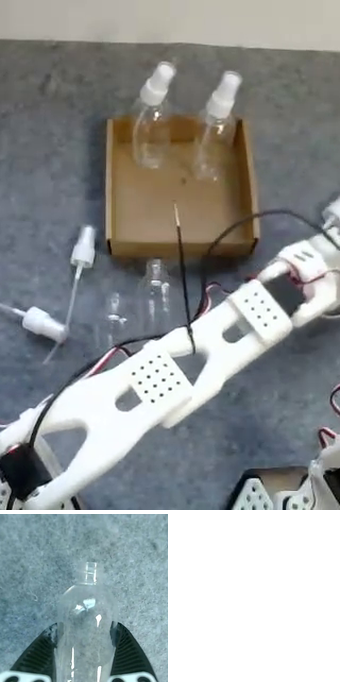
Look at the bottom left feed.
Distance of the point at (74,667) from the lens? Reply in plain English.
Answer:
From the viewpoint of this photo, the point at (74,667) is 5.4 inches away.
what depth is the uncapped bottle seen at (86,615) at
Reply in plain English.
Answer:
In camera coordinates, the uncapped bottle seen at (86,615) has a depth of 5.3 inches.
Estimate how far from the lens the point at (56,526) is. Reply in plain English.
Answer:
In camera coordinates, the point at (56,526) has a depth of 5.5 inches.
